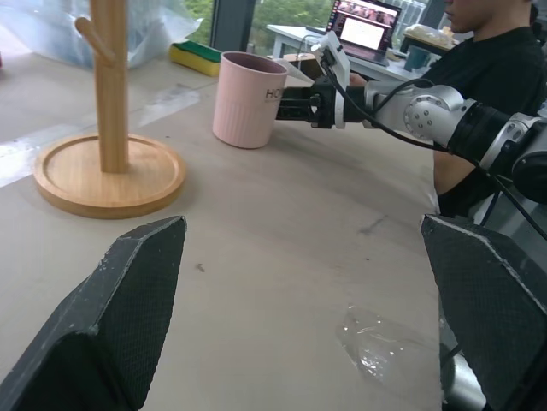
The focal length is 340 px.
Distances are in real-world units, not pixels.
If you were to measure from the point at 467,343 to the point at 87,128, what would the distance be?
39.6 cm

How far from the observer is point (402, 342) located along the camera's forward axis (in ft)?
0.79

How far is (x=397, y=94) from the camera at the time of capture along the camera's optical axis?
0.41 metres

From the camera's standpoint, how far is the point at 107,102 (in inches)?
10.74

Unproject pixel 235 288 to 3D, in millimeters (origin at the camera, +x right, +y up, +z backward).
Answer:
(-27, -58, -238)

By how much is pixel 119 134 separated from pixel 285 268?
0.597ft

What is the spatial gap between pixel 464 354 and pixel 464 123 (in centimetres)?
35.6

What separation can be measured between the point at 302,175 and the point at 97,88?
227 millimetres

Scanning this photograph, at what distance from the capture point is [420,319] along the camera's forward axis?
26.1cm

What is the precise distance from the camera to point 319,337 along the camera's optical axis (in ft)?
0.74

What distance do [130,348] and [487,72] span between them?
37.53 inches

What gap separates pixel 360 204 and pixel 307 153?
0.11 metres

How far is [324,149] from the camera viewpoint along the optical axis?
0.48 m

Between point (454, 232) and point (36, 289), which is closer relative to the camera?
point (454, 232)

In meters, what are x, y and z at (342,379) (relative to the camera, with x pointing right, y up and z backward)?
(0.042, -0.106, -0.205)

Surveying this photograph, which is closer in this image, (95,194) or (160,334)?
(160,334)

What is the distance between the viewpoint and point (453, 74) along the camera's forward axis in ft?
2.75

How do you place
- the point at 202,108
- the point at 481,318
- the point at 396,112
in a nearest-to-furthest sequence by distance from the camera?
the point at 481,318 < the point at 396,112 < the point at 202,108

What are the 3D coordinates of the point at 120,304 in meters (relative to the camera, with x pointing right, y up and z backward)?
(-0.029, -0.018, -0.063)

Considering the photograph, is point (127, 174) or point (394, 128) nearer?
point (127, 174)

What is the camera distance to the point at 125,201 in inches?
10.51

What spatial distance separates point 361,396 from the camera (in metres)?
0.20

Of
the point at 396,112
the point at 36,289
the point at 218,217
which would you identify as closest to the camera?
the point at 36,289
